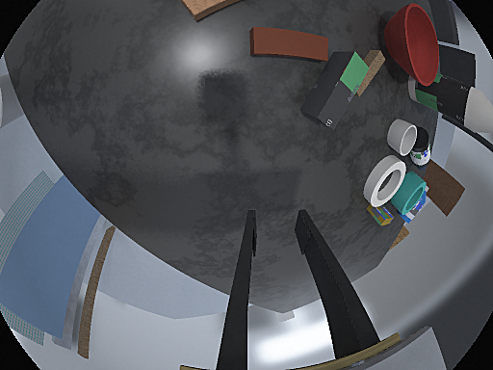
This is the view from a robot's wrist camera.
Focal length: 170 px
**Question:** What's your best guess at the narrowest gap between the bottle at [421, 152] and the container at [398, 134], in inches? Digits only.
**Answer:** 0.4

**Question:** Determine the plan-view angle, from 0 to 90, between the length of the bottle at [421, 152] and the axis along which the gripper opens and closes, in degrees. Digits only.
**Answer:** 35

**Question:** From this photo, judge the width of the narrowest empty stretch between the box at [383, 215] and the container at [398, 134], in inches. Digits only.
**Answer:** 5.3

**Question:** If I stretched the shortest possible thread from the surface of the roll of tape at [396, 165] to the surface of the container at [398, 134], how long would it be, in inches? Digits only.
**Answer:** 0.7

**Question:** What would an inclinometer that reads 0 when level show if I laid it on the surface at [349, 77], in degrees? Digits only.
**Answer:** 1

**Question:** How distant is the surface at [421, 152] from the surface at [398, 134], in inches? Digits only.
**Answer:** 3.4

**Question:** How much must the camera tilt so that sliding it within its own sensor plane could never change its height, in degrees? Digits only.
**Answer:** 38

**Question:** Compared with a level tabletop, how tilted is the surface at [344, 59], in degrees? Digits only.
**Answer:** 90

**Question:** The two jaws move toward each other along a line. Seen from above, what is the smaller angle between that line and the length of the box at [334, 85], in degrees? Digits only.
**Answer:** 64

